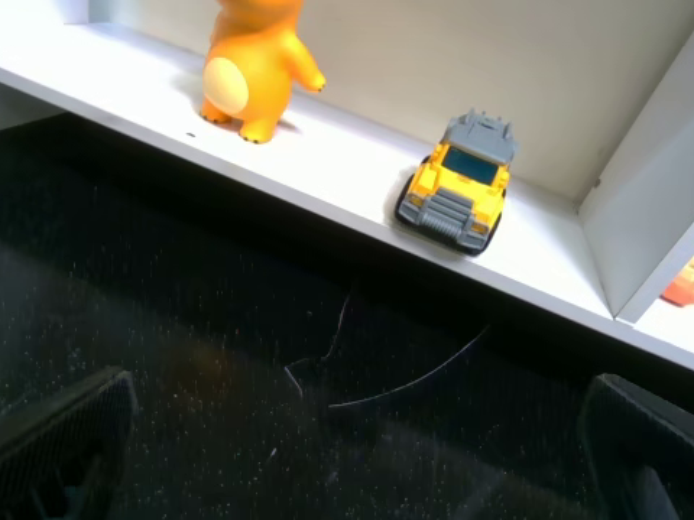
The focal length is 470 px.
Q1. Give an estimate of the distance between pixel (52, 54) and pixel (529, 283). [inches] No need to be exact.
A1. Looks like 16 in.

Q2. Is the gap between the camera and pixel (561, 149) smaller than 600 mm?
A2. Yes

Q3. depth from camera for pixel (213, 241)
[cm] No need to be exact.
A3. I'd say 40 cm.

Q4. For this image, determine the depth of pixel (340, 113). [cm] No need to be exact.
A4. Around 46 cm.

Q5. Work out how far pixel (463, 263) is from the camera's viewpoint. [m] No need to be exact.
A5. Roughly 0.31 m from the viewpoint.

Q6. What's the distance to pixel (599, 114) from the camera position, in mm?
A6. 418 mm, roughly.

